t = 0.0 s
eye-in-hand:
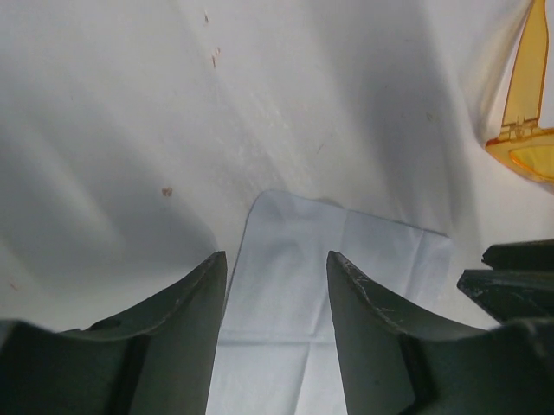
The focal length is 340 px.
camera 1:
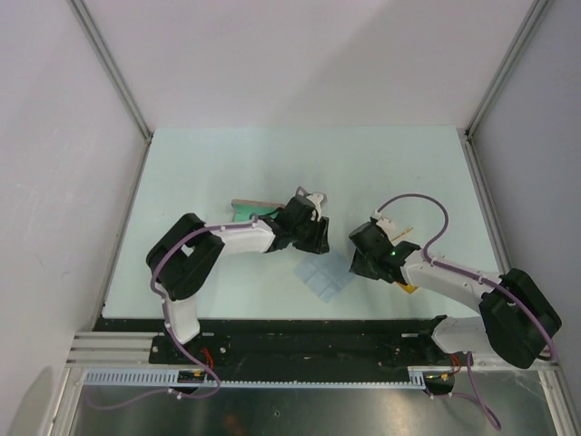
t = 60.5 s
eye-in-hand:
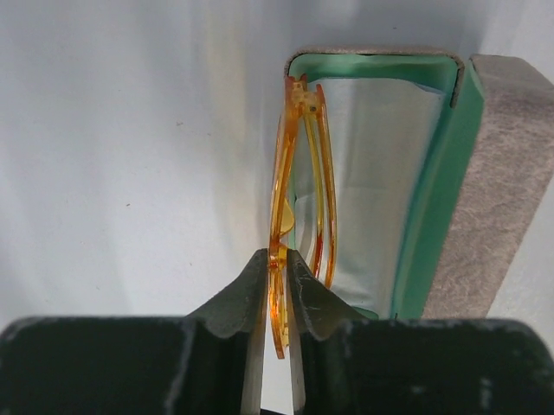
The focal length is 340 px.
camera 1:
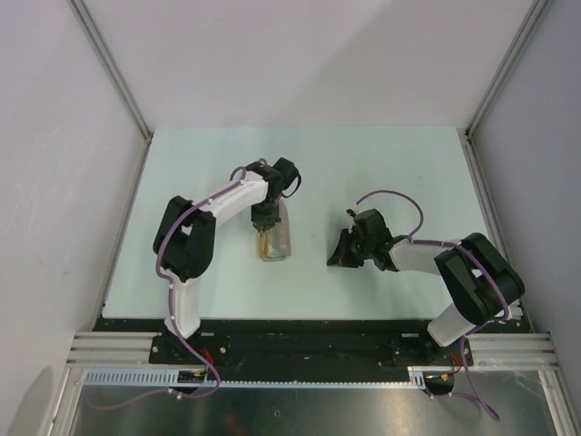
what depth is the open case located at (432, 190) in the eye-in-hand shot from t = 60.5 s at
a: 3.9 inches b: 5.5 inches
b: 5.5 inches
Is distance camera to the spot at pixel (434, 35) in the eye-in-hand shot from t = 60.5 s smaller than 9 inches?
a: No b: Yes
b: Yes
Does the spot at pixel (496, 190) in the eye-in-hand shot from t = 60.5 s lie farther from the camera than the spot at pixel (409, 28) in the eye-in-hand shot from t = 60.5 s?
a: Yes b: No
b: No
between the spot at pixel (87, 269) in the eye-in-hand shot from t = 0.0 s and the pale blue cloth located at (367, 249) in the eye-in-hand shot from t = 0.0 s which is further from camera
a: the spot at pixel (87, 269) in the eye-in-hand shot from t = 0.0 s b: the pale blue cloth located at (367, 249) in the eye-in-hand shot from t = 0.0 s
b: the pale blue cloth located at (367, 249) in the eye-in-hand shot from t = 0.0 s
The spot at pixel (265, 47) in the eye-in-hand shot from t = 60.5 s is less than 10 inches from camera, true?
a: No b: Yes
b: Yes
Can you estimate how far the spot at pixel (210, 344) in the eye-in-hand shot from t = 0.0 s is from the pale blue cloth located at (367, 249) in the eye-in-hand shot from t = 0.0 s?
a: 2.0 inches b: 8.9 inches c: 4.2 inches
c: 4.2 inches
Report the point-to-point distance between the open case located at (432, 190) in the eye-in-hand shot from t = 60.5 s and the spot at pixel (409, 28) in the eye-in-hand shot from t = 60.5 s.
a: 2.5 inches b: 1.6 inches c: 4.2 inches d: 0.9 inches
a: 2.5 inches
